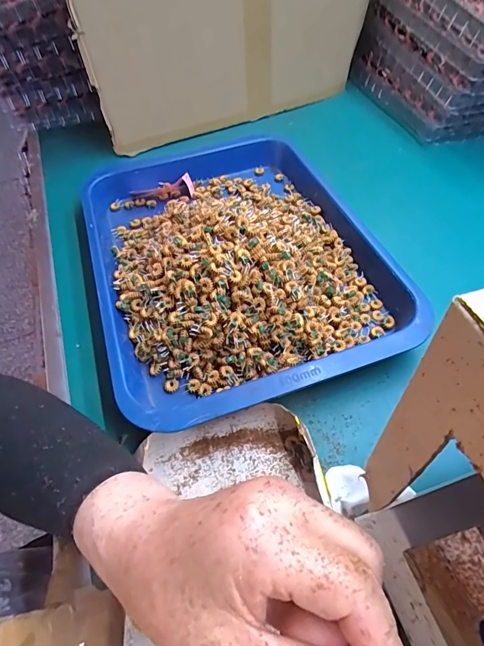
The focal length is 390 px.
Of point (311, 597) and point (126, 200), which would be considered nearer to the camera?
point (311, 597)

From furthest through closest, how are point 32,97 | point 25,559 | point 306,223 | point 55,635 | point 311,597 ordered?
point 32,97, point 306,223, point 25,559, point 55,635, point 311,597

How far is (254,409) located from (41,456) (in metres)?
0.164

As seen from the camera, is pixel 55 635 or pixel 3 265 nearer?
pixel 55 635

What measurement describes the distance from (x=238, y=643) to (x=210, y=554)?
33mm

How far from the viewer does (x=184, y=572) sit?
5.94 inches

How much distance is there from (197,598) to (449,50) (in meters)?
0.675

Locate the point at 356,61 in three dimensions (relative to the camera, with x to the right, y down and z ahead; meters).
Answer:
(0.207, -0.470, 0.706)

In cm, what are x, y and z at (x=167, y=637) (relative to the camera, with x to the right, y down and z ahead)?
(-2.9, 12.1, 15.0)

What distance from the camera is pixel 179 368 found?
1.175 ft

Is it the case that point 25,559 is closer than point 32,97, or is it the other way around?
point 25,559

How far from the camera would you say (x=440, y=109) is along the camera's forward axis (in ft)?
1.857

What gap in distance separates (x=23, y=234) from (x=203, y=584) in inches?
69.43

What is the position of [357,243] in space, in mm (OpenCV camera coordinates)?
(134, -92, 455)

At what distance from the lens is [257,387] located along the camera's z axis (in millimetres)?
318

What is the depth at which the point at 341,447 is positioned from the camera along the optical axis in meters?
0.328

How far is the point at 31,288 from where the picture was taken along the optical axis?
55.71 inches

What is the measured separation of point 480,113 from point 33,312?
1338 millimetres

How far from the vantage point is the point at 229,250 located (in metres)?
0.360

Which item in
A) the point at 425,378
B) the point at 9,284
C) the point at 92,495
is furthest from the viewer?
the point at 9,284

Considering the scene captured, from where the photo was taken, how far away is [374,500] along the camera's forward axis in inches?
9.15

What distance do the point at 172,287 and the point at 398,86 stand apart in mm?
552

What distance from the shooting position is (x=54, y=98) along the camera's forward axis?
2.042 ft
